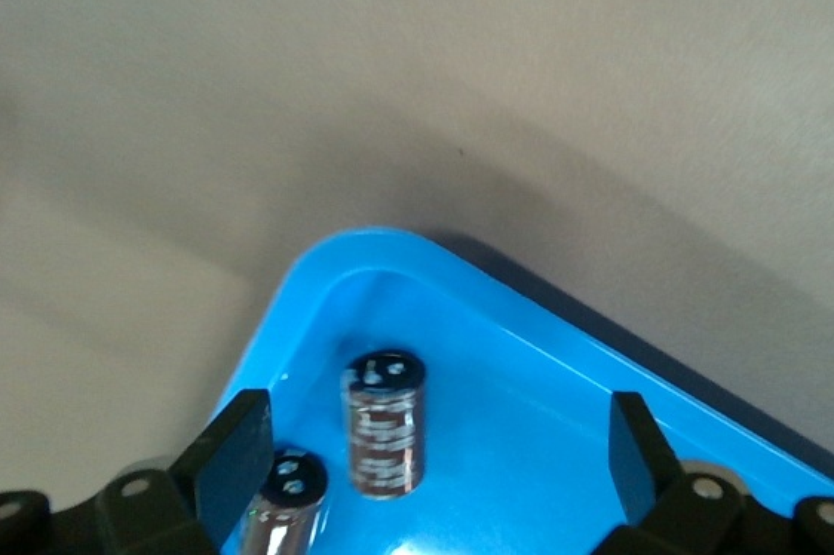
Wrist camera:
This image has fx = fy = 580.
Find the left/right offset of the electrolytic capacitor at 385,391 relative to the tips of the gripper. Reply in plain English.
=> It comes to 2.0 cm left.
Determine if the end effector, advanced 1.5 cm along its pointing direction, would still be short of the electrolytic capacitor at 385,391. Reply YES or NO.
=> YES
